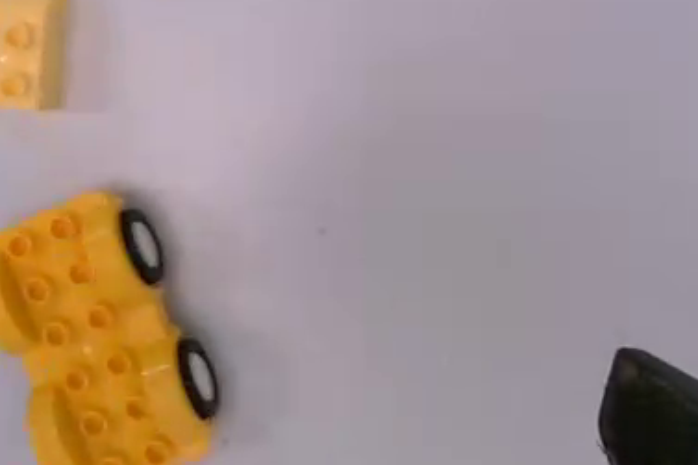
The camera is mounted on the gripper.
Is the small yellow block located at x=12, y=17 inside 30 cm of the manipulator's finger tips? Return JSON. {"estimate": true}
